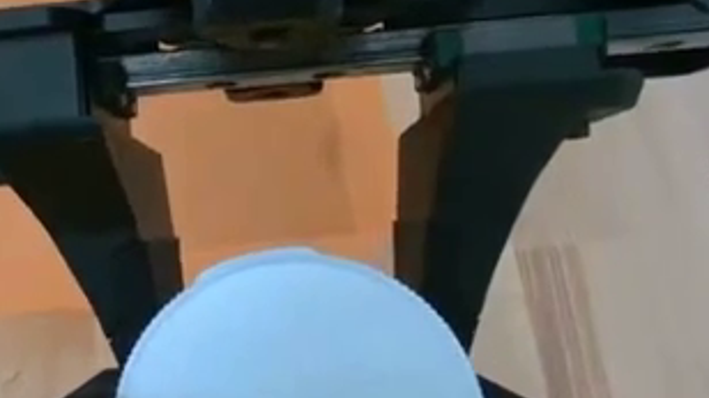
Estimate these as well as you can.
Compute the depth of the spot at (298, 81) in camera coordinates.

Around 15.0 cm

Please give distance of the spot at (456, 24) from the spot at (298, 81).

Around 3.3 cm

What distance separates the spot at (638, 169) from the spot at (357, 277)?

Around 29.6 cm

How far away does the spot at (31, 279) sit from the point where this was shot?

Around 27.4 cm

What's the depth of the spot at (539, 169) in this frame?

Around 12.8 cm

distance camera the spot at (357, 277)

Around 9.2 cm

